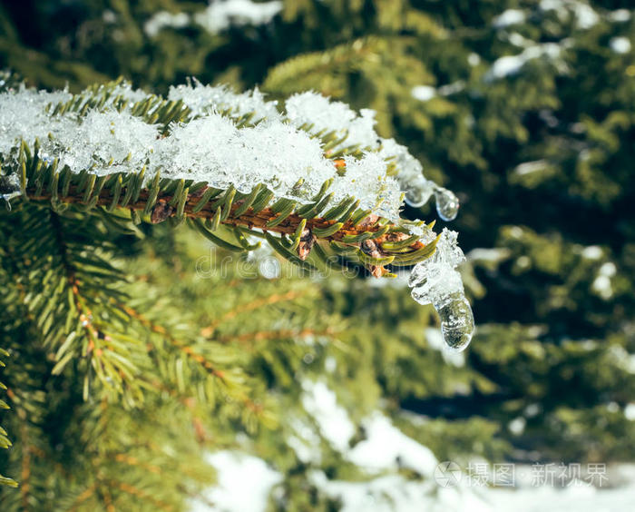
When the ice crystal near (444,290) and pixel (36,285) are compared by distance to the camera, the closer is the ice crystal near (444,290).
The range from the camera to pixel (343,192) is eighteen centimetres.
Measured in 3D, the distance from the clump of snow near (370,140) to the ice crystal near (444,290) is eight centimetres.
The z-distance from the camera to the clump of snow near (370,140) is twenty-three centimetres.
